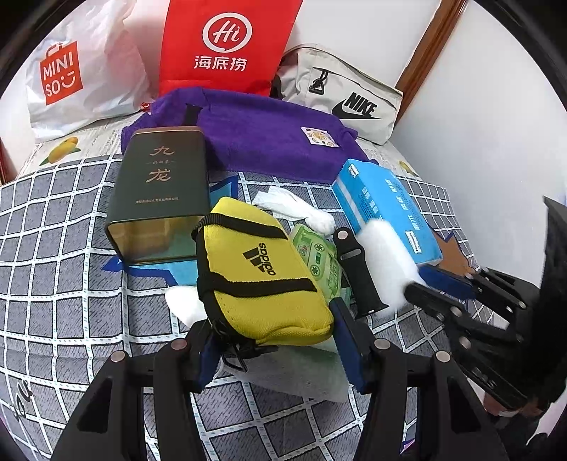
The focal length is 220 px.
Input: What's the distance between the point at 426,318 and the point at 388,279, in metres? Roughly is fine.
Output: around 0.13 metres
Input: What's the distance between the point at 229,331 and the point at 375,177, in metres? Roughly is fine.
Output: around 0.24 metres
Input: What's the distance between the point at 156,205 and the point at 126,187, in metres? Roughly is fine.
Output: around 0.03 metres
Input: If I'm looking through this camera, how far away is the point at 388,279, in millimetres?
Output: around 168 millimetres
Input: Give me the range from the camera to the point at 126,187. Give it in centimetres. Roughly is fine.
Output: around 12 centimetres
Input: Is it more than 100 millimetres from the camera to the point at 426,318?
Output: yes
